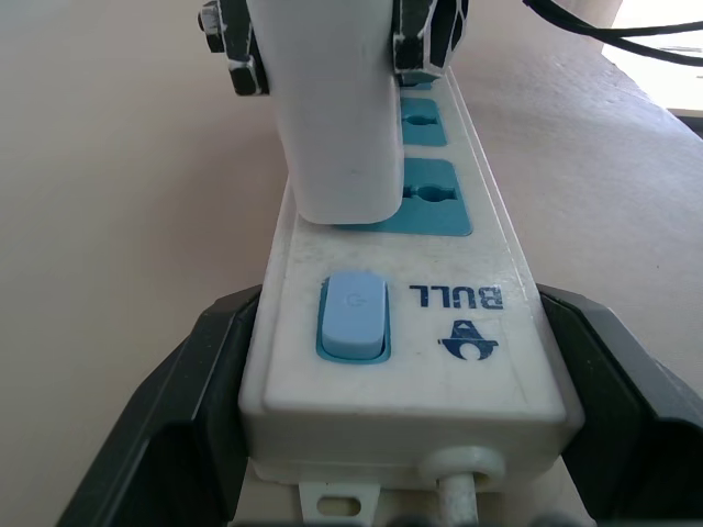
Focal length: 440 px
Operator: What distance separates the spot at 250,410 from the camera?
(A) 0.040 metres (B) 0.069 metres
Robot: (B)
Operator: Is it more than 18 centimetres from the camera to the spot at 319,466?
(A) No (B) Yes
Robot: (A)
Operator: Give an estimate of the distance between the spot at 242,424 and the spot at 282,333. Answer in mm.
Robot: 17 millimetres
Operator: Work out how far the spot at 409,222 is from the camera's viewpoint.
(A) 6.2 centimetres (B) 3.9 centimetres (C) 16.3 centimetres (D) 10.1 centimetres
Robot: (D)
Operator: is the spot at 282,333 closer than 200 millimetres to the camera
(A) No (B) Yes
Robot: (B)
